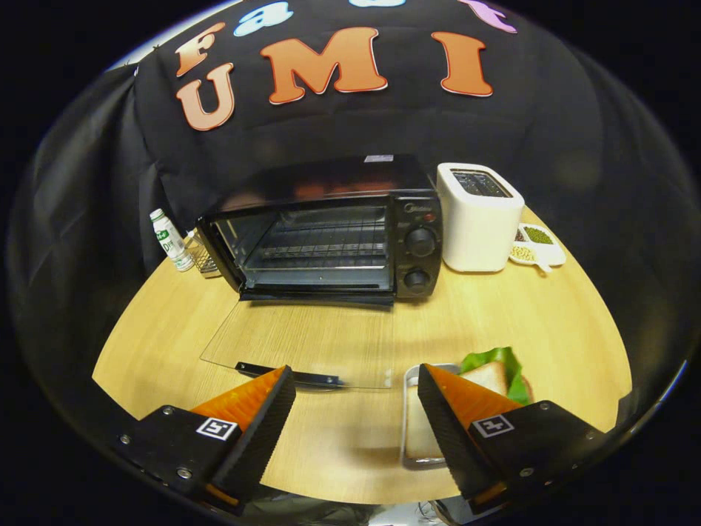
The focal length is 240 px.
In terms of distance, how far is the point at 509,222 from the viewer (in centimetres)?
30.4

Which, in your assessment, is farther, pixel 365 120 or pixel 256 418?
pixel 365 120

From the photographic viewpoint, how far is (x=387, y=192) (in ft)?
0.84

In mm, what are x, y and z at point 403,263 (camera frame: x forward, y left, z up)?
(305, -67, 0)

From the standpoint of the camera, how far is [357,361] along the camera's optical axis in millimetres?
296

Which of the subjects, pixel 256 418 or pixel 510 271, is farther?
pixel 510 271

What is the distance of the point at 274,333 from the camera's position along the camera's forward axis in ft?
1.15

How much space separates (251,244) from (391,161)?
290 millimetres

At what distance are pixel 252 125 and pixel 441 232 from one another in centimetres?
70.7

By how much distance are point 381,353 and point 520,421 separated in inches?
10.12

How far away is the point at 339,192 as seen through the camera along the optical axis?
0.28 m

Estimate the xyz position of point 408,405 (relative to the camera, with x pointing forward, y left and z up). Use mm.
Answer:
(230, -68, -190)

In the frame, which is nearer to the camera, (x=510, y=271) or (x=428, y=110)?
(x=510, y=271)

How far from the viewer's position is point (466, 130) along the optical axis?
1.712 ft

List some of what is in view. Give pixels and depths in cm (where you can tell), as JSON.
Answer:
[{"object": "toaster oven", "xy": [325, 229]}, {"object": "bench", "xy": [539, 321], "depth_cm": 27.9}]

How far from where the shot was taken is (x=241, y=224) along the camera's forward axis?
0.38 m

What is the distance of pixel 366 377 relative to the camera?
10.85 inches

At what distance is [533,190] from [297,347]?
829mm
